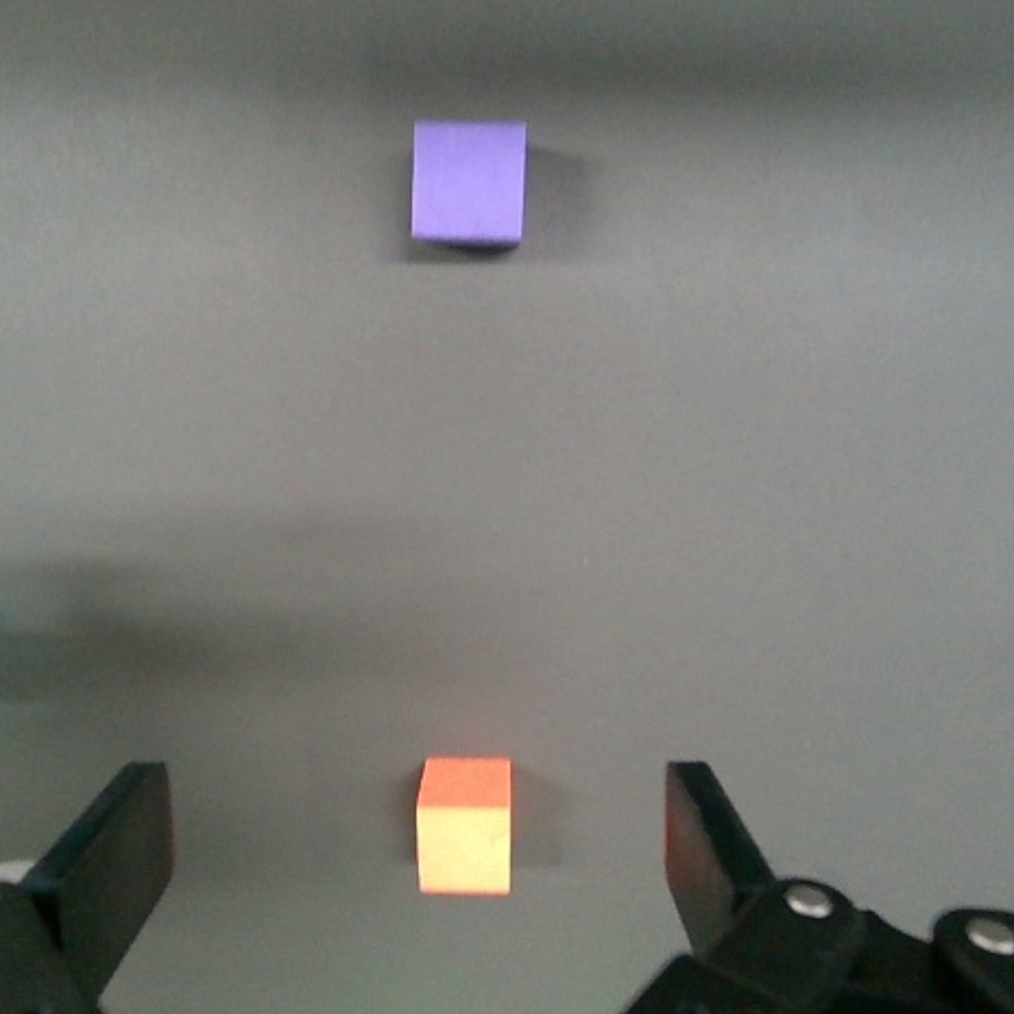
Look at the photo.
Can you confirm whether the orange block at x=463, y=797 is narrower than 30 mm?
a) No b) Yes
a

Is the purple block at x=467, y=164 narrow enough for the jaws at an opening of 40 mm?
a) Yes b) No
b

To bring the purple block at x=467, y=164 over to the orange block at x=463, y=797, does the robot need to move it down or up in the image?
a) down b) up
a

